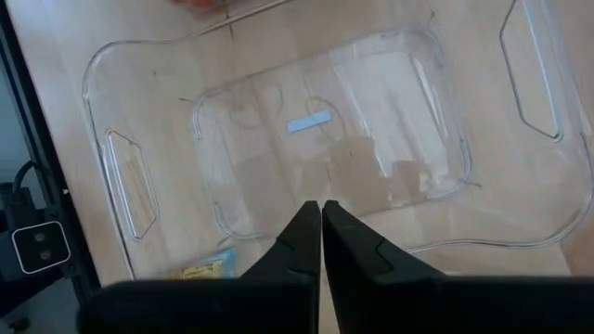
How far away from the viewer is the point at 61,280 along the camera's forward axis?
32.4 cm

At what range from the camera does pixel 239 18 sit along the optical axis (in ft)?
0.905

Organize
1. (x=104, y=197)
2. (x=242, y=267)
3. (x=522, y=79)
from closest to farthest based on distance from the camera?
(x=522, y=79) < (x=242, y=267) < (x=104, y=197)

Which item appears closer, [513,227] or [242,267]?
[513,227]

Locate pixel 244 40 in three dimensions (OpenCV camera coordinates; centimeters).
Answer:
(-4.9, -11.8, 27.6)

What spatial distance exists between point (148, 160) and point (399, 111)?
0.245 meters

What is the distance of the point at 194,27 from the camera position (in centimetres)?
28.5

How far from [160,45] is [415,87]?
0.244 m

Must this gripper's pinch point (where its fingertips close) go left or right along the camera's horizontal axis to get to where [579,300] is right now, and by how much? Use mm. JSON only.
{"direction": "right", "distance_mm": 23}

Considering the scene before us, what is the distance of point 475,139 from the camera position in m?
0.242

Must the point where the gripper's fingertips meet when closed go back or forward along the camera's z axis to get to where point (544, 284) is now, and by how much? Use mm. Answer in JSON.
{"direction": "back", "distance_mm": 73}

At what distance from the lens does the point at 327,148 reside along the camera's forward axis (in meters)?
0.265

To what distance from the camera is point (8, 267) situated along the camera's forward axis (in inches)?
10.71

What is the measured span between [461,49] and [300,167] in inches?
6.48

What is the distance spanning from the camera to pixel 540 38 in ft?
0.753

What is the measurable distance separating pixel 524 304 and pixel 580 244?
0.277 metres

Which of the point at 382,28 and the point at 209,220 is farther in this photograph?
the point at 209,220

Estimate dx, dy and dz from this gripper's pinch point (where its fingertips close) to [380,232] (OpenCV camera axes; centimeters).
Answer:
(6.2, 3.7, 15.1)

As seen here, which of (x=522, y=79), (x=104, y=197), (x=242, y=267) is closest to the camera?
(x=522, y=79)

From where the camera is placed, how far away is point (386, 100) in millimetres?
254

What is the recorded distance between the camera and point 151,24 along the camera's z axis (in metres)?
0.294

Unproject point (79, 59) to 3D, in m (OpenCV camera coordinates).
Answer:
(-0.230, -0.115, 0.314)

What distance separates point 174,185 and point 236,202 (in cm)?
6.8

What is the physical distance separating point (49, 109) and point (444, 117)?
15.81 inches

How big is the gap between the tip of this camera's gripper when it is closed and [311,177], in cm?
16.1

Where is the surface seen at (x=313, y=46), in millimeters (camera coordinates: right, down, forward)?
(14, -107, 264)

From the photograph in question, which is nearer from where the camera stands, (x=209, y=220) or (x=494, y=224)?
(x=494, y=224)
